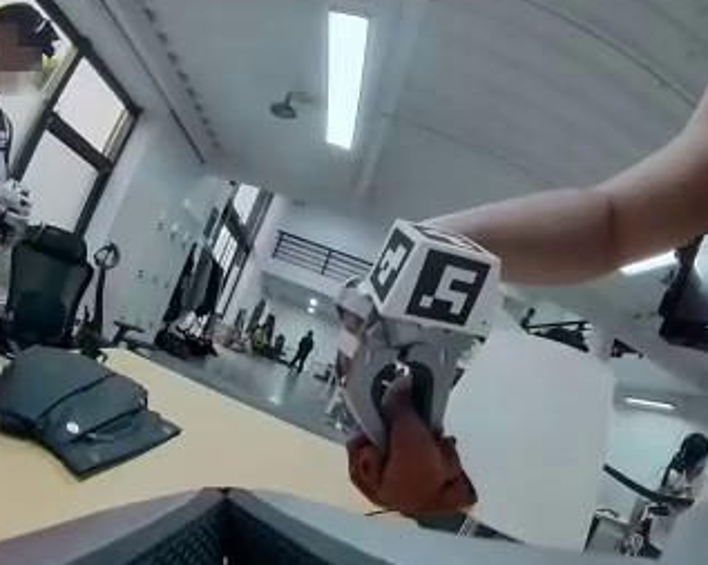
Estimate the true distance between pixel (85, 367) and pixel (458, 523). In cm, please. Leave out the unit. 87
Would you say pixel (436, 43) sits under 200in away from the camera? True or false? true
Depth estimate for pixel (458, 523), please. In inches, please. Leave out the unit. 27
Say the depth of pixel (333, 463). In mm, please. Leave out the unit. 896
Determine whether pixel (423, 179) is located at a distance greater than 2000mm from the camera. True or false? true
